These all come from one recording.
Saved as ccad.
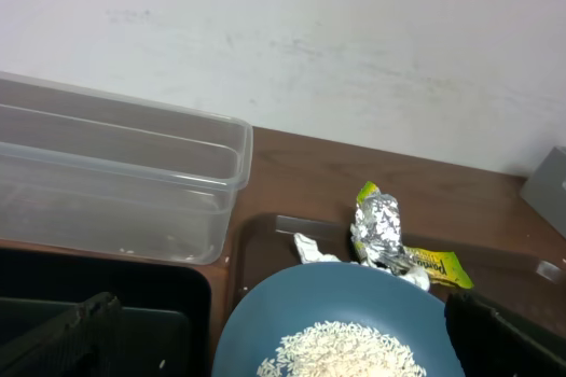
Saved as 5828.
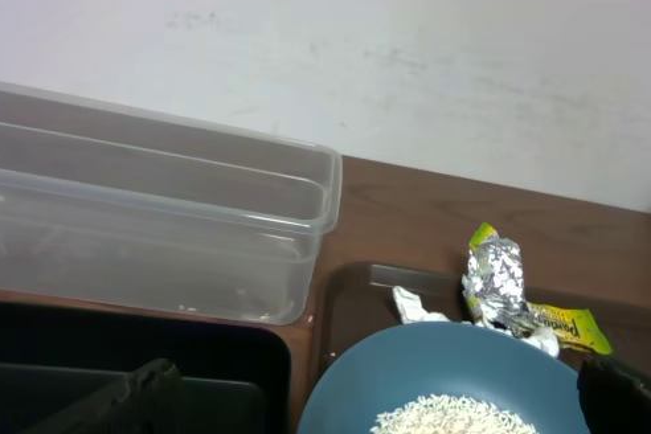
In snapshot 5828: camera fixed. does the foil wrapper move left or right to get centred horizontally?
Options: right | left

left

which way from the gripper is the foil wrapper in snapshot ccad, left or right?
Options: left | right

right

